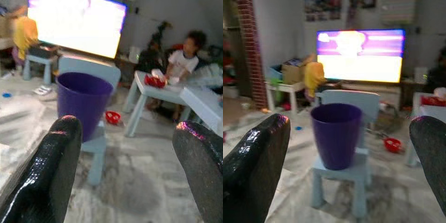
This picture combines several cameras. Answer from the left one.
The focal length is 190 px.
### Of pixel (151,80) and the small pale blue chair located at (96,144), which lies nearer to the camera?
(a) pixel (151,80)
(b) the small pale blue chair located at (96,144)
b

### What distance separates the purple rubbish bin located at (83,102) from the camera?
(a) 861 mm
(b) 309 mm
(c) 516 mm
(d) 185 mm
a

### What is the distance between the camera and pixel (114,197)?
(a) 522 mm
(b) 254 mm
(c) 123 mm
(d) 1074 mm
d

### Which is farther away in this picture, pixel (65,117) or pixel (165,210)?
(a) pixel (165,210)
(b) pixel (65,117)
a

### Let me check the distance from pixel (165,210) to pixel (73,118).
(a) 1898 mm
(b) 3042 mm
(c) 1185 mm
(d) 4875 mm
c

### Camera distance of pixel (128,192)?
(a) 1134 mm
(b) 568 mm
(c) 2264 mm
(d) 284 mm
a

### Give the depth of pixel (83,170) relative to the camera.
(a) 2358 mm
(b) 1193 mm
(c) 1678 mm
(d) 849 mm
b

